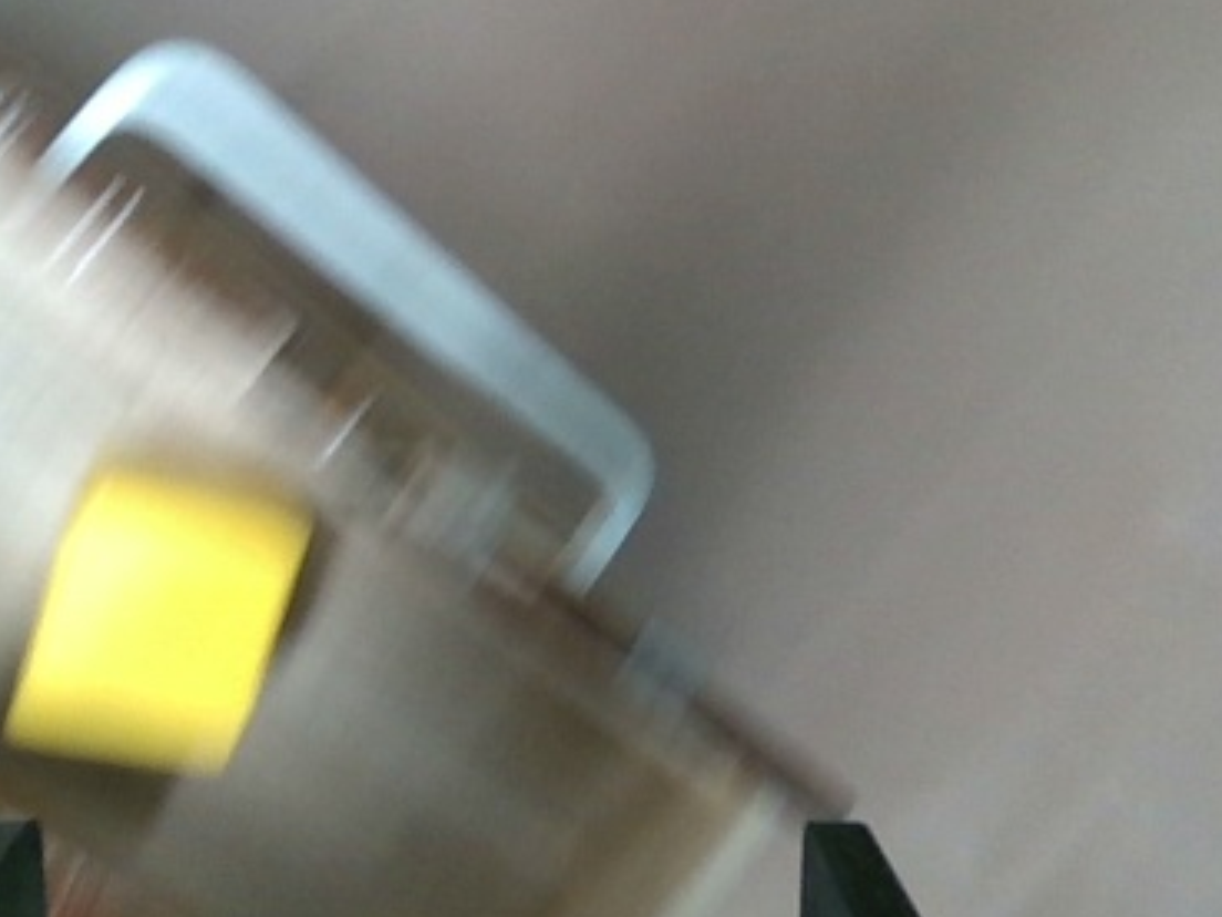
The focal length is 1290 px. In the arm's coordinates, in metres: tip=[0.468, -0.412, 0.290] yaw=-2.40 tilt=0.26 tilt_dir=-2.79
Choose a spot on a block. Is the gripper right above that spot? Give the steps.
Block: at (161, 622)
Spot straight below the gripper: (301, 492)
Offset right in the picture ≈ -0.036 m
Offset up in the picture ≈ -0.023 m
Picture right, in the arm's axes = (cos(yaw), sin(yaw)) = (cos(-2.40), sin(-2.40)) = (-0.737, -0.675)
Picture up, in the arm's axes = (-sin(yaw), cos(yaw)) = (0.675, -0.737)
Move = offset right × picture right + offset up × picture up = -0.036 × (-0.737, -0.675) + (-0.023) × (0.675, -0.737) = (0.011, 0.041) m
Goal = tip + move = (0.468, -0.412) + (0.011, 0.041) = (0.479, -0.371) m
Distance to move = √(0.011² + 0.041²) = 0.042 m
Lined up (within 0.02 m)? 0.042 ≥ 0.02, so no
